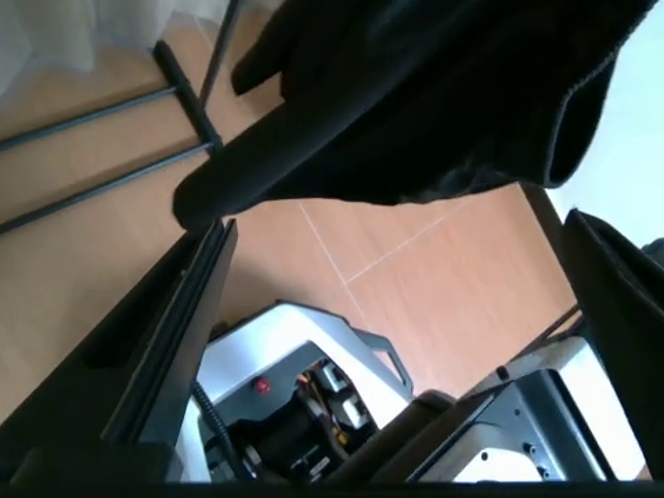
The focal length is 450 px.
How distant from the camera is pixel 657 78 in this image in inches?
45.58

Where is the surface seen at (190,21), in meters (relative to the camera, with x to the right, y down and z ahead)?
(-0.381, -0.617, 1.246)

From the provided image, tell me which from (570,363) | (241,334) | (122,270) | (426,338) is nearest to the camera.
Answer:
(570,363)

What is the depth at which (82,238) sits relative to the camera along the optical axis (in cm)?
107.2

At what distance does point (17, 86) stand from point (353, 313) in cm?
99.3

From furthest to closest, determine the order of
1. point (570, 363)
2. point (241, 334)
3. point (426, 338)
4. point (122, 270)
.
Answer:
point (426, 338)
point (122, 270)
point (241, 334)
point (570, 363)

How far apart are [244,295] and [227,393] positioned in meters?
0.340

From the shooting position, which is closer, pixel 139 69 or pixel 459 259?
pixel 139 69

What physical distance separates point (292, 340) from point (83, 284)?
0.497 meters

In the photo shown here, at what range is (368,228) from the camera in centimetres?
140.0

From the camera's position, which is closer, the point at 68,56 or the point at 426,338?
the point at 68,56

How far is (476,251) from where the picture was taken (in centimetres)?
156.5

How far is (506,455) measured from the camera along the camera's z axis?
0.371m

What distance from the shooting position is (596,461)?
396 mm

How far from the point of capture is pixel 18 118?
1059 millimetres

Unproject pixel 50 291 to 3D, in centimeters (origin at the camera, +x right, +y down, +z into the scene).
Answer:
(-61.7, 9.3, 103.3)

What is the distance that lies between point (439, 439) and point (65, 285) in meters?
0.956

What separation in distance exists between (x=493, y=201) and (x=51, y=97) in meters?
1.362

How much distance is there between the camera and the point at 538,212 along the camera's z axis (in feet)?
5.577

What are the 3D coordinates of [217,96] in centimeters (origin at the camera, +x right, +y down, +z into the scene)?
(-30.6, -41.5, 124.7)

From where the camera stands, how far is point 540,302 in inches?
65.10

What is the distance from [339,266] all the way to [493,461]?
991mm

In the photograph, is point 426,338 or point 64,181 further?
point 426,338
